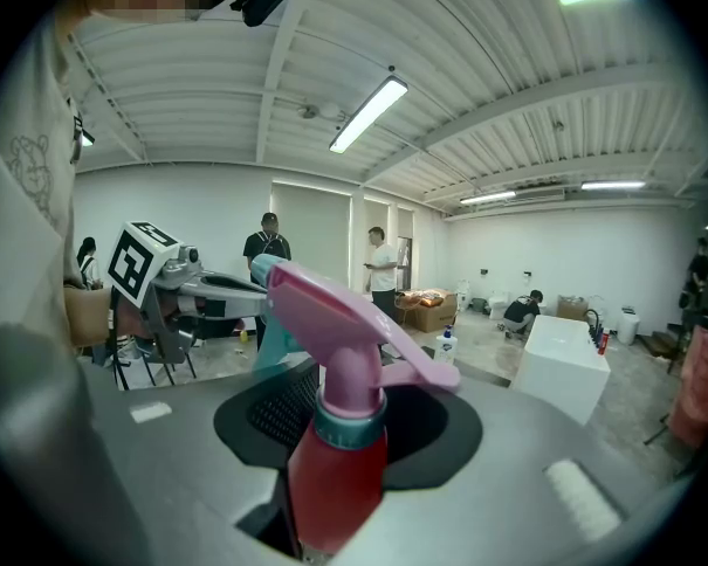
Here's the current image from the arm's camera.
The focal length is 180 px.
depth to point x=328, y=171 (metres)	2.66
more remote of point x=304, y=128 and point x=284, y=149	point x=284, y=149
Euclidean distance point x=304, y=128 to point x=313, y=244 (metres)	1.89
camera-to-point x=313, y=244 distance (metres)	3.13
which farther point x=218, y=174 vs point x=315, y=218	point x=315, y=218
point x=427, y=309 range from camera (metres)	2.80
